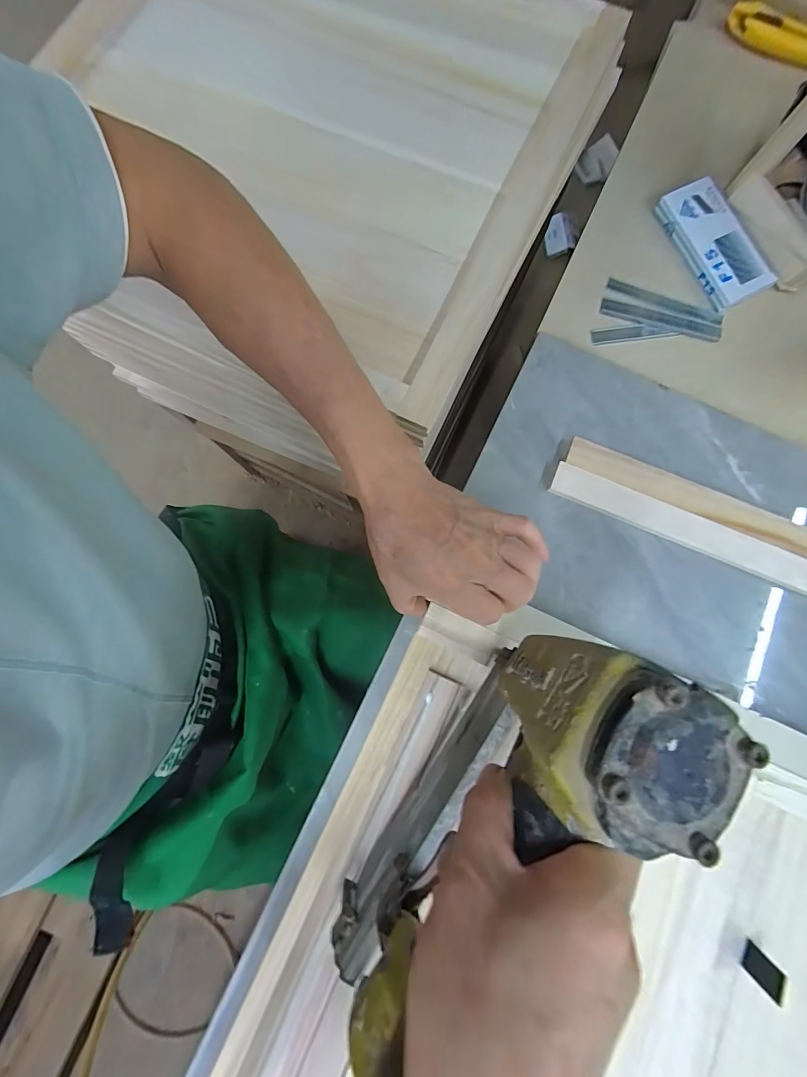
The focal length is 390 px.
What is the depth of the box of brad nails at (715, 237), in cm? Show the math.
Edge pixels: (677, 188), (747, 298)
Real span ≈ 12.7 cm
Span in the image = √((747 - 677)² + (298 - 188)²) = 130 px
Distance from the camera = focal length × real span / span in the image = 390 × 12.7 / 130 = 38.1 cm
